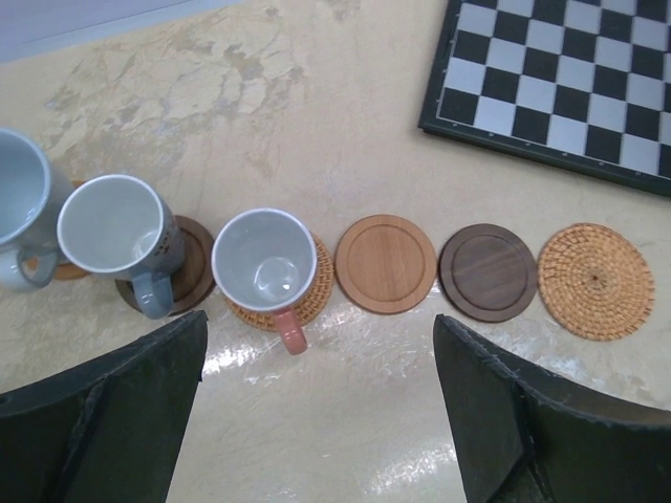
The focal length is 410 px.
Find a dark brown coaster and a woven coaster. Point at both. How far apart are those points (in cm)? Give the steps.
Dark brown coaster: at (488, 266), depth ≈ 36.4 cm
Woven coaster: at (594, 278), depth ≈ 36.7 cm
Gap in the image plane ≈ 10.0 cm
Depth gap = 36.7 - 36.4 = 0.3 cm
Straight-line distance = √(gap in the image plane² + depth gap²) = √(10.0² + 0.3²) = 10.0 cm
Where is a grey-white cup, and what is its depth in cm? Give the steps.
Location: (28, 233)
Edge pixels: (36, 146), (36, 289)
Span in pixels = 289 - 146 = 143 px
Physical span ≈ 9.6 cm
Distance = focal length × physical span / span in pixels = 410 × 9.6 / 143 = 27.5 cm
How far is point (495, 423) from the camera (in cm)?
9.1
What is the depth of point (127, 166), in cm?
37.8
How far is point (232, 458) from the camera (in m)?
0.321
